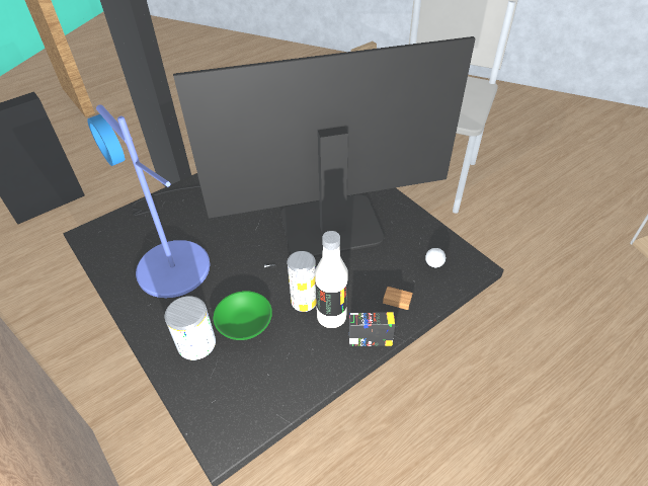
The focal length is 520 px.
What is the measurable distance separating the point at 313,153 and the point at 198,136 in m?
0.229

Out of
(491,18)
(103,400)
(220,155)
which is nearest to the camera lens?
(220,155)

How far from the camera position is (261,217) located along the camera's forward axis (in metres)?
1.254

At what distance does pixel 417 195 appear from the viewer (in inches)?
99.36

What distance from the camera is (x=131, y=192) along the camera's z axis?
2568mm

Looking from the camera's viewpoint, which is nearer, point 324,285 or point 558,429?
point 324,285

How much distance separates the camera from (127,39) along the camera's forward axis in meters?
1.947

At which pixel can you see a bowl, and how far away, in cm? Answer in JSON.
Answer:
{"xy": [242, 315], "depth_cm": 105.6}

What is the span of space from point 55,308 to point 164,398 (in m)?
1.405

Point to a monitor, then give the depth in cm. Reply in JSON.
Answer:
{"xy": [325, 134], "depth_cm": 100.6}

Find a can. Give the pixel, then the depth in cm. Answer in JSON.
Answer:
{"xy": [190, 327], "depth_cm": 91.6}

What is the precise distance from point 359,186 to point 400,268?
201 millimetres

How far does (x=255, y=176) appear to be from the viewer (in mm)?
1067

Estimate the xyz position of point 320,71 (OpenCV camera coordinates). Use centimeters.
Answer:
(-0.6, -30.5, 92.8)

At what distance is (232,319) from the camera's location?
1.050 meters

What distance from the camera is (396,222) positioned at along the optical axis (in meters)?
1.236

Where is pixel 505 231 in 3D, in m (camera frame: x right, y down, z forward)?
(0.819, -0.052, 2.355)

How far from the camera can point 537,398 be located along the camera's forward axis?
1.810 m

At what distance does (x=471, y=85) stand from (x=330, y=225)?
1.477 metres

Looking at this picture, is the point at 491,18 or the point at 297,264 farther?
the point at 491,18
